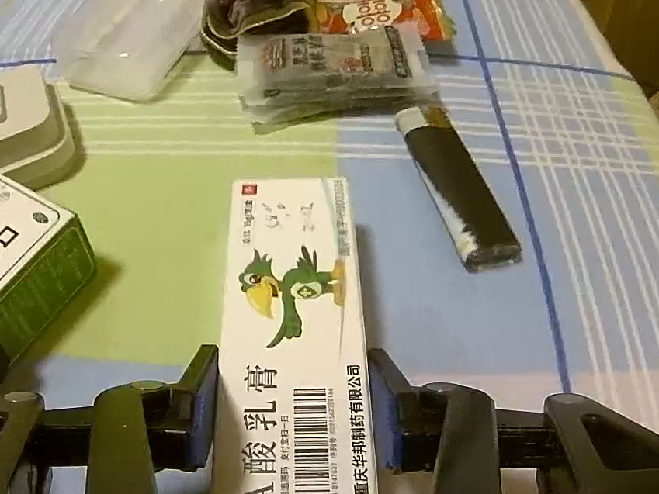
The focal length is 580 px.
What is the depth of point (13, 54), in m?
0.304
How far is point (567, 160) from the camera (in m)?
0.236
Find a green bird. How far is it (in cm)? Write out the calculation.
Pixel: (303, 282)
Endpoints: (251, 305), (342, 264)
Size in the image = sqrt((342 - 251)**2 + (305 - 264)**2) = 100 px
True size ~ 2.7 cm
Depth = focal length * true size / size in the image = 580 * 2.7 / 100 = 15.7 cm
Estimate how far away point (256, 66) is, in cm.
25.2
